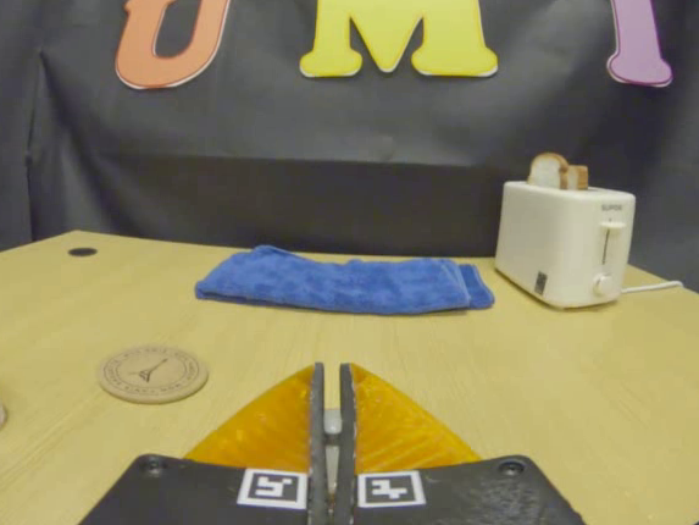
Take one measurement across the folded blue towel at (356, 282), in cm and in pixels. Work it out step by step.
Actual size ≈ 38.2 cm
Endpoints: (210, 273), (492, 292)
Size in the image = √((492 - 210)² + (292 - 273)²) = 283 px
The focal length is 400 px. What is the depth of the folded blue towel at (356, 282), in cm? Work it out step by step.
Depth = focal length · actual size / size in the image = 400 · 38.2 / 283 = 54.0 cm
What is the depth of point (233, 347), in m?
0.358
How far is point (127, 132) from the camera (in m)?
0.819
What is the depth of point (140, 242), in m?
0.781
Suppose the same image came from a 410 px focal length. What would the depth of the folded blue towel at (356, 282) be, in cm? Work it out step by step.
Depth = focal length · actual size / size in the image = 410 · 38.2 / 283 = 55.3 cm
